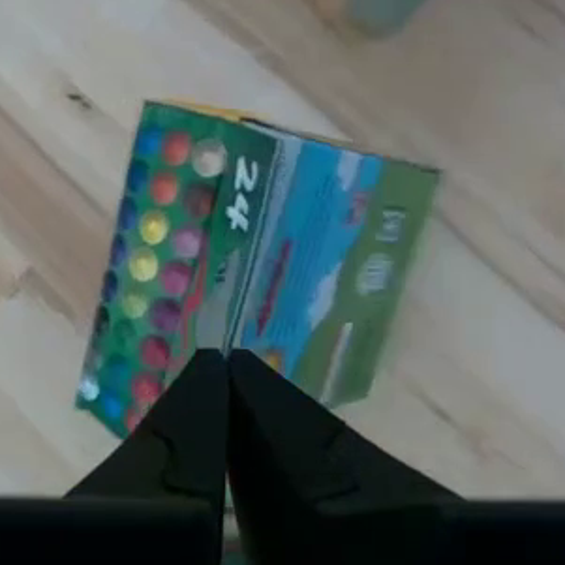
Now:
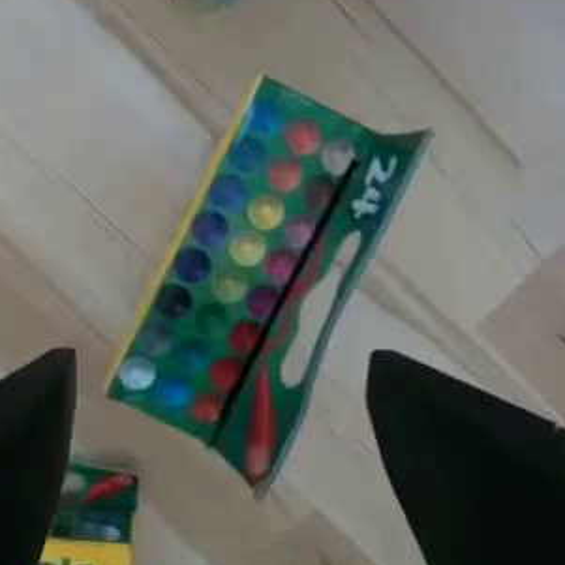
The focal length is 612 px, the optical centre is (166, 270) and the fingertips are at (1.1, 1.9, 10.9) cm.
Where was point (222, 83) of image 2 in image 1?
[388, 113]
